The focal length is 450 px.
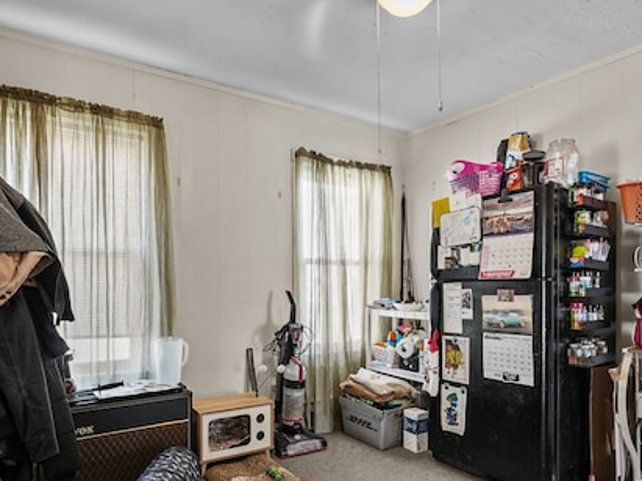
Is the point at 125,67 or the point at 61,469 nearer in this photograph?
the point at 61,469

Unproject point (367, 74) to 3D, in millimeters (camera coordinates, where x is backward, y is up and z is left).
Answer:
(-3320, 1154, -311)

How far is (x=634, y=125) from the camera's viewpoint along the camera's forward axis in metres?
3.07

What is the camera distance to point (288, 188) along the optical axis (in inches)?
148

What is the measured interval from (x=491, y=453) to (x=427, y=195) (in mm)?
2274

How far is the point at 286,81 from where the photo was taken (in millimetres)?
3404

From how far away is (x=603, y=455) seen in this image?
2.77m

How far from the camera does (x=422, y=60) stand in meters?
3.15

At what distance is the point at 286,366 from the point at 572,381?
1.83m

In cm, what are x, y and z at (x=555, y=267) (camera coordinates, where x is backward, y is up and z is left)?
(-267, -16, -129)

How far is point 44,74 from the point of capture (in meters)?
2.72

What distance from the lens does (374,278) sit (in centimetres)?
414

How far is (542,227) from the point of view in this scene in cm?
268

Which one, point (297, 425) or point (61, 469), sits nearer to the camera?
point (61, 469)

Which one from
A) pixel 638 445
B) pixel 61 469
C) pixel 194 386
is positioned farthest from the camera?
pixel 194 386

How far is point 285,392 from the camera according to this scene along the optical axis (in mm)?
3375

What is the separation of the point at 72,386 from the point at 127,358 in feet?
1.55

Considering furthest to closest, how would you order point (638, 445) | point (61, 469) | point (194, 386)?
point (194, 386), point (638, 445), point (61, 469)

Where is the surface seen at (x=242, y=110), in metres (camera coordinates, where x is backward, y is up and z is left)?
(-3.56, 1.00, 0.62)

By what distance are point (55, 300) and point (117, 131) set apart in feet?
5.28

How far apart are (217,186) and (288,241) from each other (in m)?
0.73

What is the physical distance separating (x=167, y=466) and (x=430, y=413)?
1845 mm
